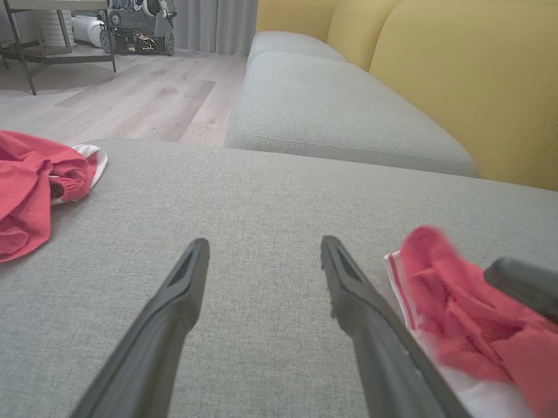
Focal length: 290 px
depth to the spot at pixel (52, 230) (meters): 0.235
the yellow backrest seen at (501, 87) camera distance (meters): 0.660
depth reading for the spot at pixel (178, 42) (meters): 3.306
